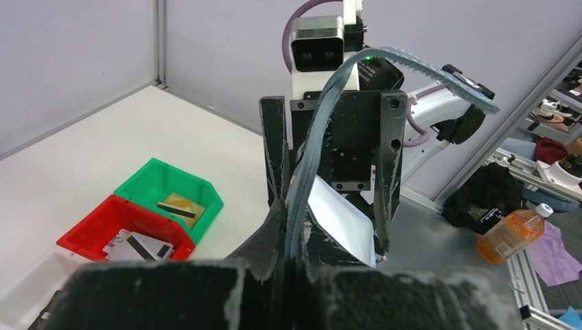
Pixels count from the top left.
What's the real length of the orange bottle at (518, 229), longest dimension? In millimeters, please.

approx. 206 millimeters

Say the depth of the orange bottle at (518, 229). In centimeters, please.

approx. 74.0 centimeters

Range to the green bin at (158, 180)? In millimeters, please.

approx. 662 millimeters

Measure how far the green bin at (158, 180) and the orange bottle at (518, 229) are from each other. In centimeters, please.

approx. 88.0 centimeters

